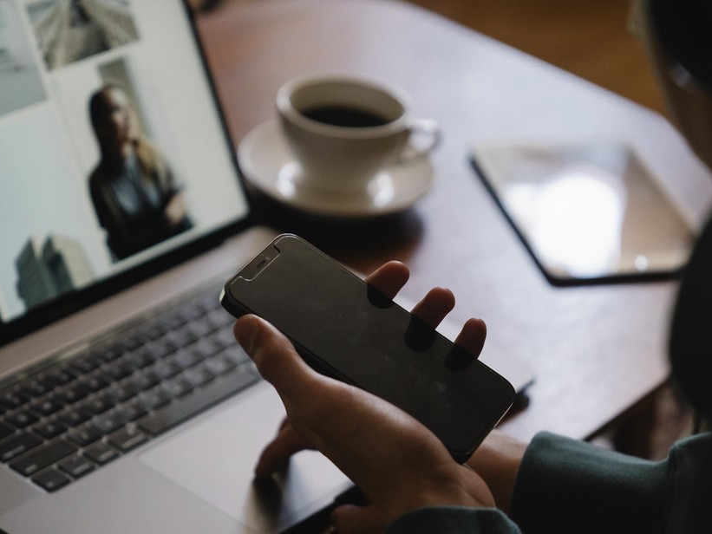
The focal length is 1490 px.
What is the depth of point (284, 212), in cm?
105.8
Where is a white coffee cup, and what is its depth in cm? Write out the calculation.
Pixel: (349, 129)
Edges: (280, 120), (438, 141)
Apparent size = √((438 - 280)² + (141 - 120)²) = 159 px
Actual size ≈ 11.2 cm
Depth = focal length · actual size / apparent size = 1490 · 11.2 / 159 = 105.0 cm
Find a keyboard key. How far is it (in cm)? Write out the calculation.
Pixel: (196, 403)
Edges: (142, 428), (255, 376)
Apparent size = √((255 - 142)² + (428 - 376)²) = 124 px
Actual size ≈ 7.3 cm
Depth = focal length · actual size / apparent size = 1490 · 7.3 / 124 = 87.7 cm
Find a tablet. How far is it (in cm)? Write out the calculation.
Pixel: (584, 211)
Edges: (473, 156), (685, 258)
Apparent size = √((685 - 473)² + (258 - 156)²) = 235 px
Actual size ≈ 17.4 cm
Depth = focal length · actual size / apparent size = 1490 · 17.4 / 235 = 110.3 cm
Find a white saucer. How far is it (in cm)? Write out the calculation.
Pixel: (295, 193)
Edges: (238, 160), (421, 196)
Apparent size = √((421 - 238)² + (196 - 160)²) = 187 px
Actual size ≈ 13.4 cm
Depth = focal length · actual size / apparent size = 1490 · 13.4 / 187 = 106.8 cm
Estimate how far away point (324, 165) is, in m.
1.032
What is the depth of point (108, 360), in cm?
89.7
